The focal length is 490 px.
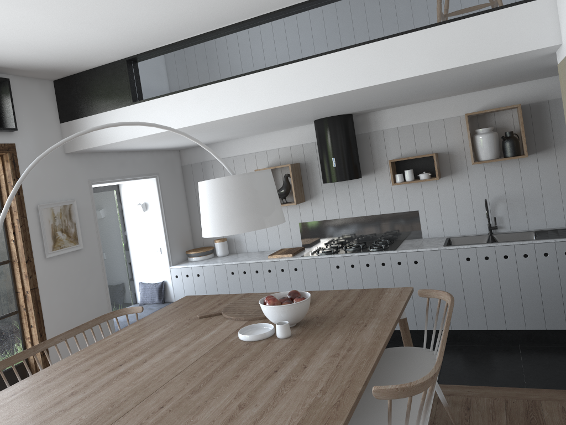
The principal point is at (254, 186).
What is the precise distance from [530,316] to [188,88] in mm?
3525

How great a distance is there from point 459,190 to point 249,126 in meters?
2.22

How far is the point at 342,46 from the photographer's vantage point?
349 centimetres

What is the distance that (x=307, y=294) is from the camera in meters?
2.98

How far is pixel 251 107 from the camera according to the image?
3.75m

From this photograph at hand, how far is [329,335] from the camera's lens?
2.64 metres

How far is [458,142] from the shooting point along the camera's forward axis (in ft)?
16.0

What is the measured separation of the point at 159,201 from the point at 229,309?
2.70 metres

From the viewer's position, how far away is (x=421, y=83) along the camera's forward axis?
3601mm

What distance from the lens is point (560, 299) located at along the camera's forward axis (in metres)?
4.13

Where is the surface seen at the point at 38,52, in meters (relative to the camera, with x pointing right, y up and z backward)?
(-1.65, 1.02, -3.72)

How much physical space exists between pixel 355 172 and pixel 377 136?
1.65 feet

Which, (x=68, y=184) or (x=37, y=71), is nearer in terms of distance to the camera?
(x=37, y=71)

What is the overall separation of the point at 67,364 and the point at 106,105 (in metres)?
2.33

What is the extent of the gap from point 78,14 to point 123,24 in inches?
14.3

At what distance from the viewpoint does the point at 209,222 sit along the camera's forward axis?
2472 millimetres

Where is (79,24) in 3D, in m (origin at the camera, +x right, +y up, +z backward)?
(-1.18, 1.08, -3.26)

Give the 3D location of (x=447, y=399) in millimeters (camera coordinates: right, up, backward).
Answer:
(1289, -1415, -3249)

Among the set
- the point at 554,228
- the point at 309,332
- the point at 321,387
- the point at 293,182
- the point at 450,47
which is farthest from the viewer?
the point at 293,182

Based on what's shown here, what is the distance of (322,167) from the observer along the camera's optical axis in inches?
203

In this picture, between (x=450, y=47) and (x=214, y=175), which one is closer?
(x=450, y=47)

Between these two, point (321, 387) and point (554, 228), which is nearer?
point (321, 387)

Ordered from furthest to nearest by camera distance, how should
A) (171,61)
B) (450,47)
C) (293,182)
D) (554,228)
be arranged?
(293,182) > (554,228) > (171,61) > (450,47)
